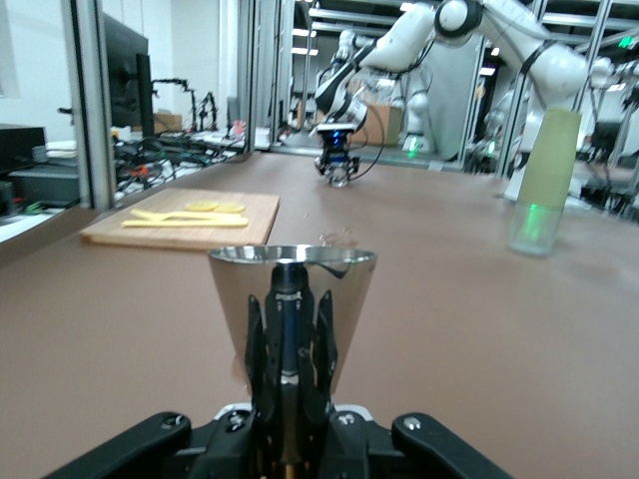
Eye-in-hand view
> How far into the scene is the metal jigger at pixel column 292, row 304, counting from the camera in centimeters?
9.9 cm
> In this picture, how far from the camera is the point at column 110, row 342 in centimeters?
30.6 cm
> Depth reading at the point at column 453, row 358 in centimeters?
33.0 cm
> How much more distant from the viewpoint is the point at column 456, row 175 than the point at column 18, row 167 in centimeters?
106.4 cm
